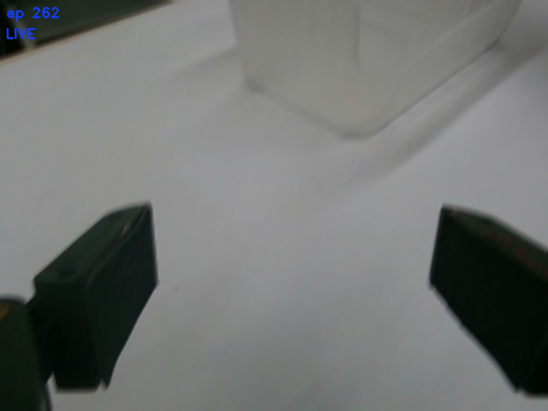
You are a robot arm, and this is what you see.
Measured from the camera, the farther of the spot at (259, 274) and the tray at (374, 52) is the tray at (374, 52).
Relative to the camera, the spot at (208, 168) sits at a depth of 24 cm.
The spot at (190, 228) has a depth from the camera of 20 cm.
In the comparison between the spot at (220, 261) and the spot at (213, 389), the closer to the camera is the spot at (213, 389).
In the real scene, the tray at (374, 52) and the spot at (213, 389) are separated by 20 cm, point to point.
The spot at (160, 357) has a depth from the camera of 16 cm.
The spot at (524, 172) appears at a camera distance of 23 cm.
